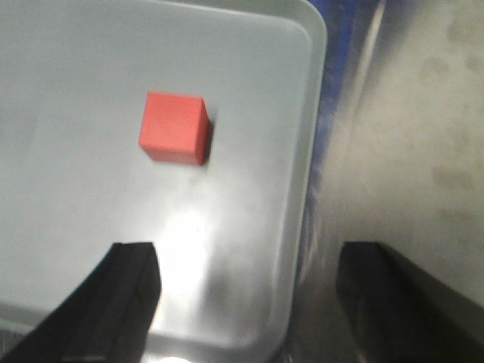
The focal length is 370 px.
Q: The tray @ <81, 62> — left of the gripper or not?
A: Yes
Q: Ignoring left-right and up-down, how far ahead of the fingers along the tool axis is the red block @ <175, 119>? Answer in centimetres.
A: I'd say 12 cm.
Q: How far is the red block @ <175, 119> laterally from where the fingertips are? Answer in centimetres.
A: From here, 4 cm to the left.
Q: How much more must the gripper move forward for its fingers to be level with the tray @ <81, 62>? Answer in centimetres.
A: Roughly 18 cm ahead of the tips.
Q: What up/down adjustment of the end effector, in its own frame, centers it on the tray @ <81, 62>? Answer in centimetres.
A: Move the gripper 5 cm up.
